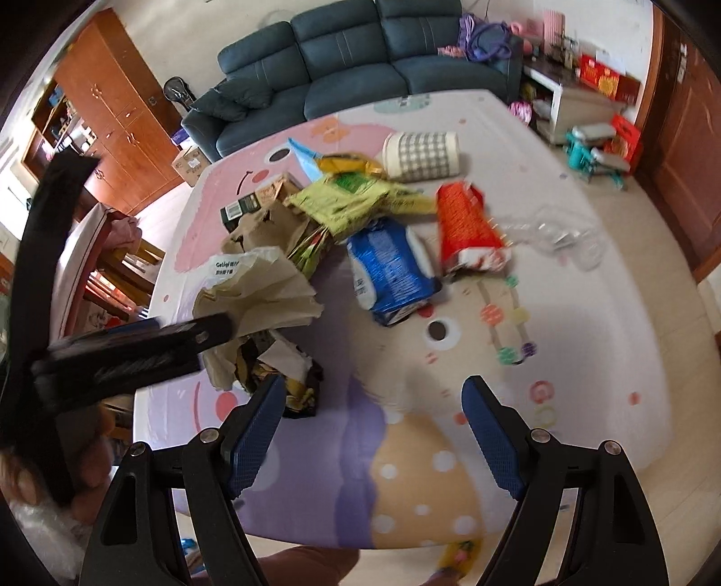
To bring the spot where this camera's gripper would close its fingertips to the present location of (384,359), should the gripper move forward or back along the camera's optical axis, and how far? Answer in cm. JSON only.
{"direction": "forward", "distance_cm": 9.7}

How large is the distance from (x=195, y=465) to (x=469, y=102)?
1.919 feet

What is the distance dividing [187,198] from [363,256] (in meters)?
2.33

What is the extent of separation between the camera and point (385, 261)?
221 millimetres

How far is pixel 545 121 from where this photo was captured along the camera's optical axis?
3.706 ft

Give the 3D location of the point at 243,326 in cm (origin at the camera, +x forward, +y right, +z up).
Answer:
(18.9, -9.3, -1.2)

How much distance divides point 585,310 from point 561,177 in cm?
19.3

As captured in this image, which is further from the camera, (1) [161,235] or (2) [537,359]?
(1) [161,235]

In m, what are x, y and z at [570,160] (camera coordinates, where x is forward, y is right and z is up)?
(1.070, 1.114, 0.832)

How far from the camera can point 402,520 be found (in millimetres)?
167

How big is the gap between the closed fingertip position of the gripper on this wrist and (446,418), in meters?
0.10

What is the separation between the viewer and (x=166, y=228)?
1685 mm

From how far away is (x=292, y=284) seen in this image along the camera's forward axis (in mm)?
197

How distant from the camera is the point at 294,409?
0.639 ft

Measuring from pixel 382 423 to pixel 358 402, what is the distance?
0.03 m

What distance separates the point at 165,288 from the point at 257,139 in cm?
137.2

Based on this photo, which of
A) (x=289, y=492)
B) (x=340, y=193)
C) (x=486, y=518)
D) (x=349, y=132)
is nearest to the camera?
(x=486, y=518)

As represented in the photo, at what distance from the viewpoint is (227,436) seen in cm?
7.5

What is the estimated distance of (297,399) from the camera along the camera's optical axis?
0.623 feet

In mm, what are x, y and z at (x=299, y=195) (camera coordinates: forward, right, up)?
(288, -80, 129)

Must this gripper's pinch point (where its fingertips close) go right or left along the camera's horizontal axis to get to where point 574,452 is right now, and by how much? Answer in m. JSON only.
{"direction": "right", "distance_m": 0.066}

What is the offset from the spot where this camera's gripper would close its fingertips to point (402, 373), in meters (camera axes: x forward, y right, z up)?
(0.089, 0.025, -0.014)

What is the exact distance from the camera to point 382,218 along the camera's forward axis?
24.5 centimetres

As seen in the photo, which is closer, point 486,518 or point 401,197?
point 486,518

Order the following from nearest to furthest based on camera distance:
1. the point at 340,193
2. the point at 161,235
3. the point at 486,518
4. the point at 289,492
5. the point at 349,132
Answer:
the point at 486,518, the point at 289,492, the point at 340,193, the point at 349,132, the point at 161,235

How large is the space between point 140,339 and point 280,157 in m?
0.43

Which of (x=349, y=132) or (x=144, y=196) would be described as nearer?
(x=349, y=132)
